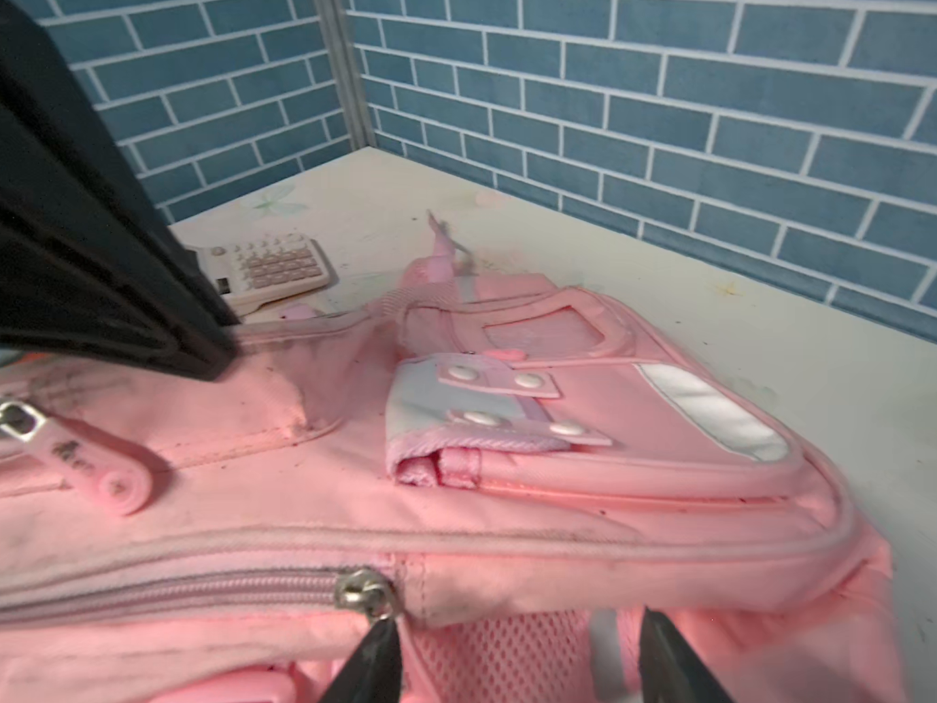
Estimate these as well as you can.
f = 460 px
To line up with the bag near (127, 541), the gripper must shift left.
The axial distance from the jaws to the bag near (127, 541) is 2.9 cm.
